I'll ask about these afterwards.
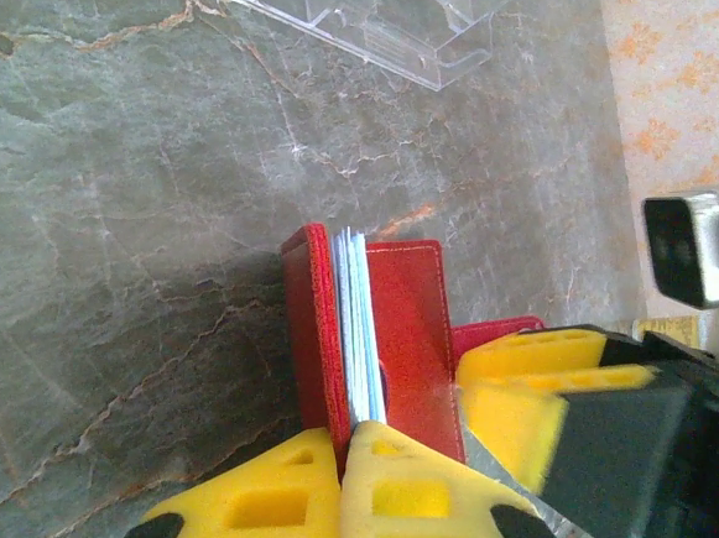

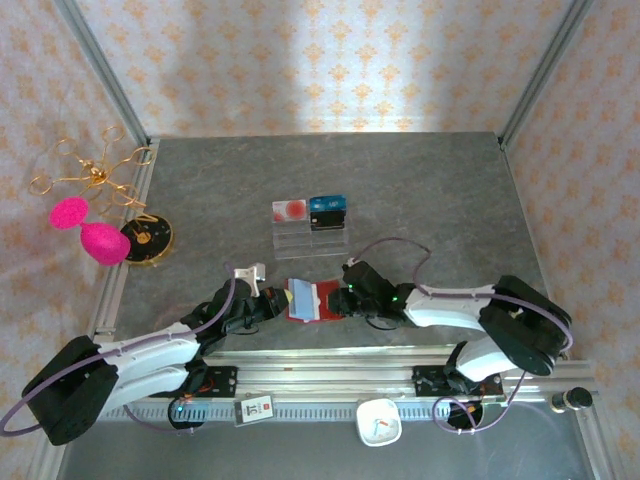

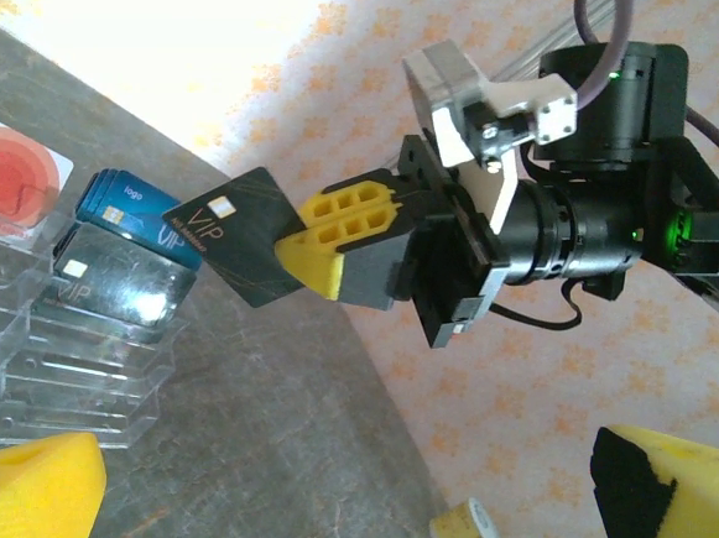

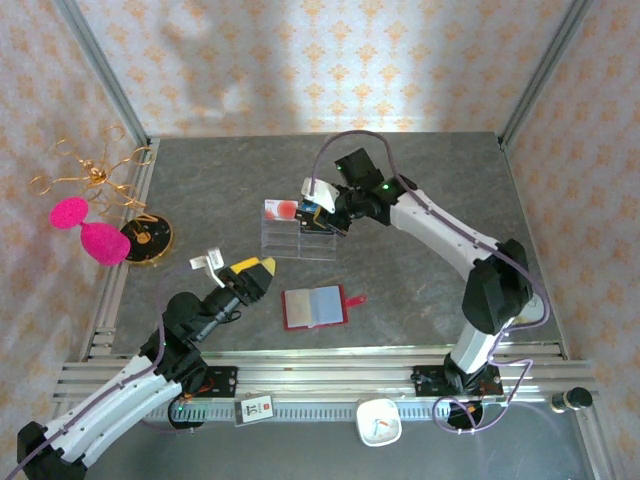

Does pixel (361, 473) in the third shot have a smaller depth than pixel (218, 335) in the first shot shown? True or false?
False

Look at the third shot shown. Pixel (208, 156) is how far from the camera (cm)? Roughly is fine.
76 centimetres

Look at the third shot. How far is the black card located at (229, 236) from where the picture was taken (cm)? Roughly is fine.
23 centimetres

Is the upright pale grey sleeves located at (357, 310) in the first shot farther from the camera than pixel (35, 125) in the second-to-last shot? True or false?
False

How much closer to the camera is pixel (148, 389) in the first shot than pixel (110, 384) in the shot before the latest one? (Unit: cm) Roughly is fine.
22 centimetres

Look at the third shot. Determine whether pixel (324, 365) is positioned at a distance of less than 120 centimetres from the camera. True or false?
True

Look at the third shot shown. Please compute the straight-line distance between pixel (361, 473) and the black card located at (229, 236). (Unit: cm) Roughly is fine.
43 centimetres

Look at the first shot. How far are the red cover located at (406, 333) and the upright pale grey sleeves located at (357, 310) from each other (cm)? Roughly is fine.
9 centimetres

